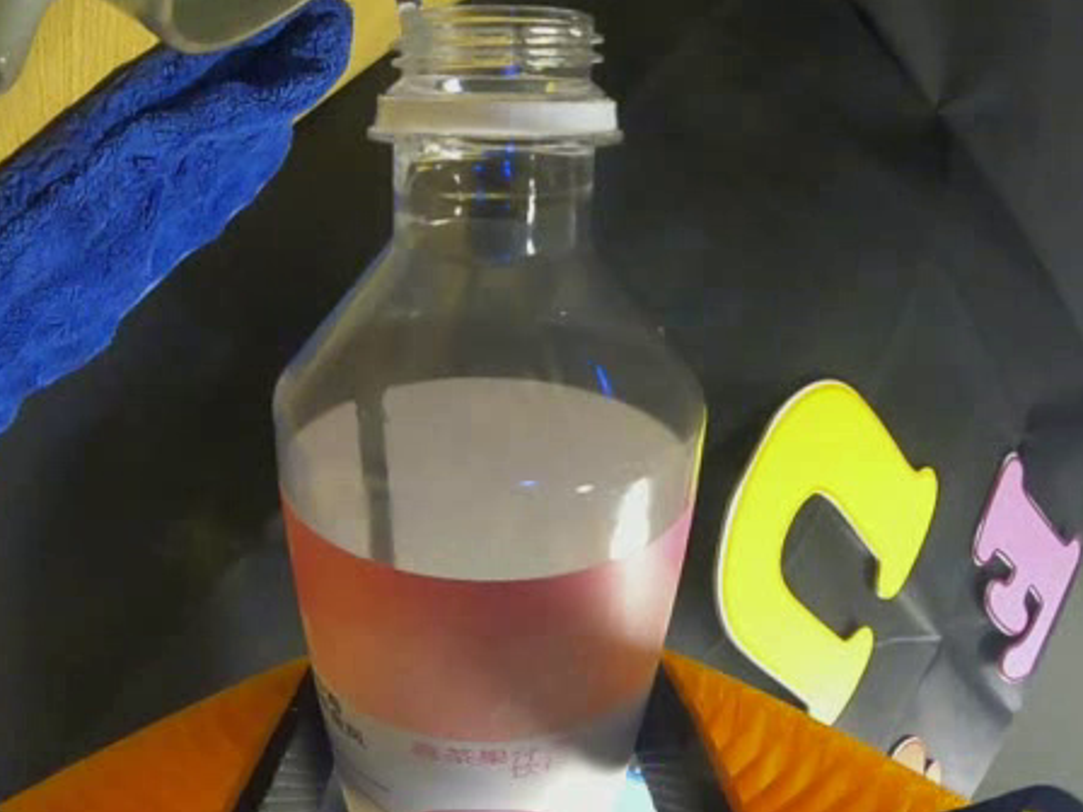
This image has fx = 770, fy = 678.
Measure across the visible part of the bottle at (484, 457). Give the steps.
Actual span ≈ 5.2 cm
Opposite edges: (281, 472), (699, 442)
Apparent span = √((699 − 281)² + (472 − 442)²) = 419 px
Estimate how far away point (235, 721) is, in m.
0.107
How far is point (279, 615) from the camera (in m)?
0.451
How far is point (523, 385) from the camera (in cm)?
8.7
